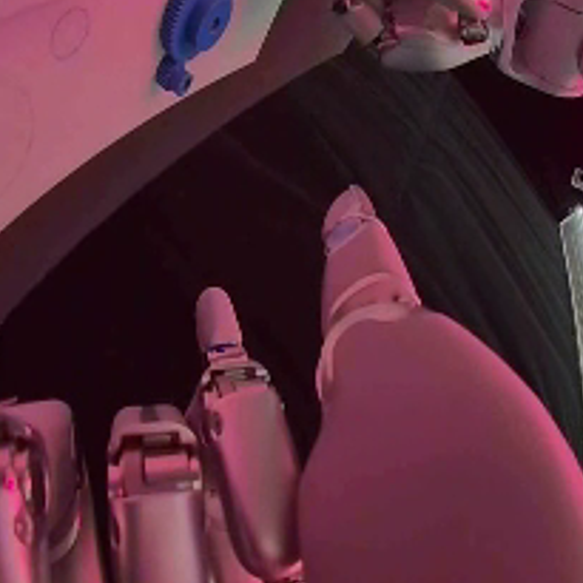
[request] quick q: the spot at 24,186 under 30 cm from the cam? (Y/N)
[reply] Y.
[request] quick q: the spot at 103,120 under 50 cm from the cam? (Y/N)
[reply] Y.
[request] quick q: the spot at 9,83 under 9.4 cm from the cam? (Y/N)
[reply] N.
